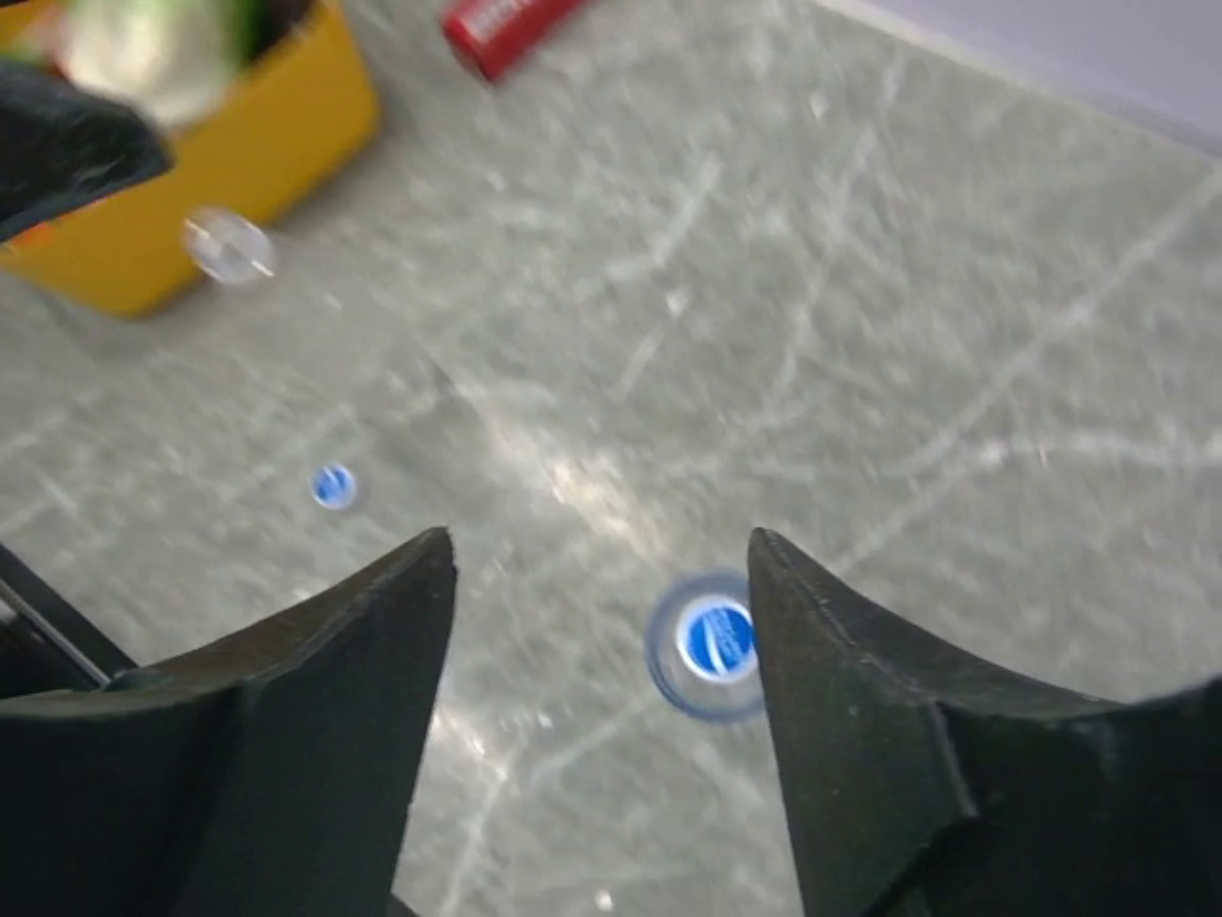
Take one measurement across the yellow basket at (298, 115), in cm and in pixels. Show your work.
Physical span ~ 26.7 cm
Edge pixels: (62, 293), (360, 60)
Apparent span = sqrt((360 - 62)**2 + (293 - 60)**2) = 378 px
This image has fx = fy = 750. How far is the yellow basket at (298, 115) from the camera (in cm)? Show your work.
Depth = focal length * physical span / apparent span = 750 * 26.7 / 378 = 53.0 cm
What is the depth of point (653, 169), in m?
0.570
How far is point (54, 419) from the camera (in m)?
0.569
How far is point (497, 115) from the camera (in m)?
0.601
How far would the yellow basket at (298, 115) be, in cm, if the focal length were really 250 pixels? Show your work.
Depth = focal length * physical span / apparent span = 250 * 26.7 / 378 = 17.7 cm
